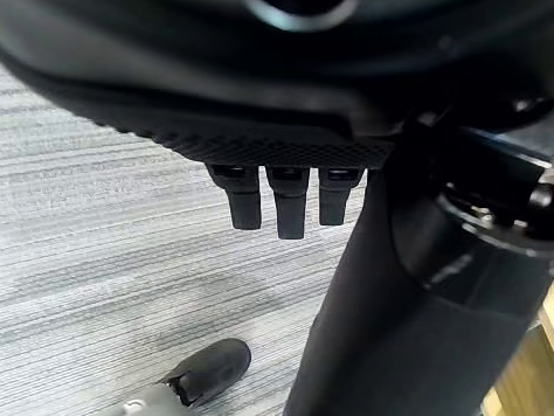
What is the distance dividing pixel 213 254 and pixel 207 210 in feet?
0.23

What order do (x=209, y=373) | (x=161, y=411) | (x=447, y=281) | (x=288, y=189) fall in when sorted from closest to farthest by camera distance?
(x=447, y=281), (x=288, y=189), (x=161, y=411), (x=209, y=373)

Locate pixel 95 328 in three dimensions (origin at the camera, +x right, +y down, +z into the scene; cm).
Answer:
(-24.7, 16.8, 51.9)

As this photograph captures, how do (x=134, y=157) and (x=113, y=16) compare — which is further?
(x=134, y=157)

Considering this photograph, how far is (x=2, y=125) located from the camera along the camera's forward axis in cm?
57.0

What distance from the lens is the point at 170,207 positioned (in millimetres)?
575

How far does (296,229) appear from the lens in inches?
7.01

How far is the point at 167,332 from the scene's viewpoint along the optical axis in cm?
52.8

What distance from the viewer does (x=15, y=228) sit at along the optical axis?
539 millimetres

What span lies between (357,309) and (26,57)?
0.06m

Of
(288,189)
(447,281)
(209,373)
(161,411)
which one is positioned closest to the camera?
(447,281)

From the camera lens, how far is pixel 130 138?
1.951 feet

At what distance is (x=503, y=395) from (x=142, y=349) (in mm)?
556

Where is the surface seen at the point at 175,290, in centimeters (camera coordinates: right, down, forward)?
(-14.7, 12.3, 54.5)

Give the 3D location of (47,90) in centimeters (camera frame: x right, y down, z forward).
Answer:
(-3.5, -1.8, 6.2)

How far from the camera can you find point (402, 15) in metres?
0.04

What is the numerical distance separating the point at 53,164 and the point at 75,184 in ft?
0.13

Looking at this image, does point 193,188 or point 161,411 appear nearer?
point 161,411

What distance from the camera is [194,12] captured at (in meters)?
0.05

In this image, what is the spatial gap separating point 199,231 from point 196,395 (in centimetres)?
23.3

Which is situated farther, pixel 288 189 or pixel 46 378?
pixel 46 378

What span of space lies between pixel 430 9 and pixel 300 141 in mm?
32

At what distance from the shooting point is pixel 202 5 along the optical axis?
0.05m
